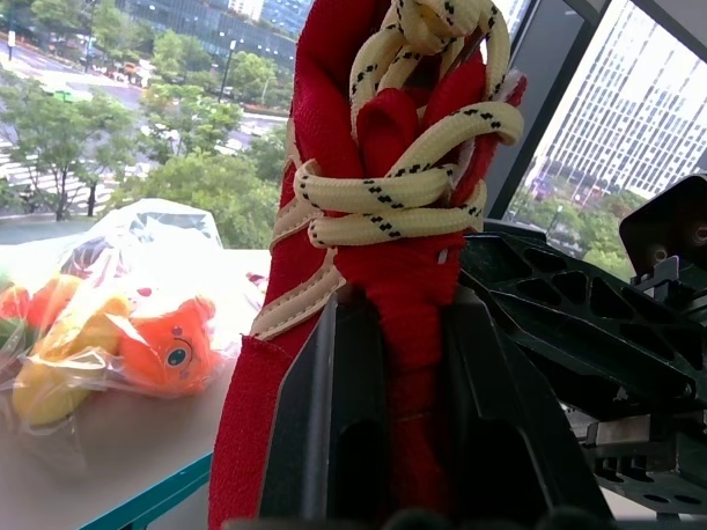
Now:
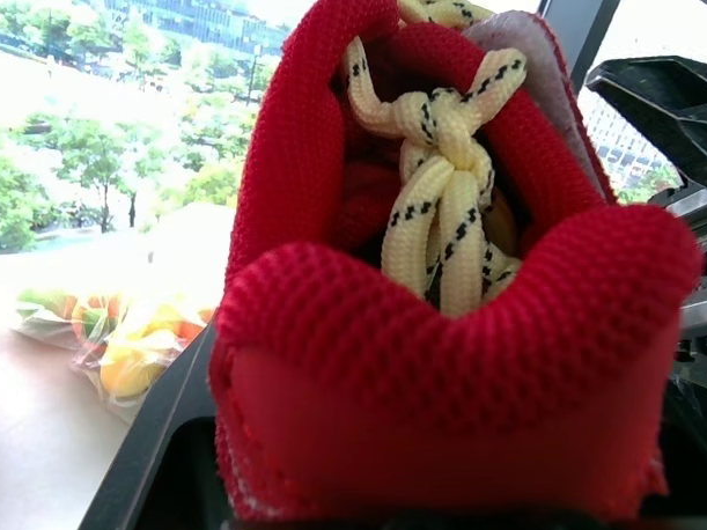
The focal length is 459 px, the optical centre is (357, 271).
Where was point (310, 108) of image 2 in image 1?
moved
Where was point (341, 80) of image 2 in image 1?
moved
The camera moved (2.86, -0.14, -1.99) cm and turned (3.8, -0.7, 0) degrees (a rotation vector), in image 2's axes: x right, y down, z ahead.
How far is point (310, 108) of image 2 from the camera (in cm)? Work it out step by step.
Same point in image 1: it moved, so can't triangulate
Depth by eye ≈ 6.2 cm
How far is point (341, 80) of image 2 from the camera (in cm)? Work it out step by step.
Same point in image 1: it moved, so can't triangulate
Depth by eye ≈ 6.7 cm
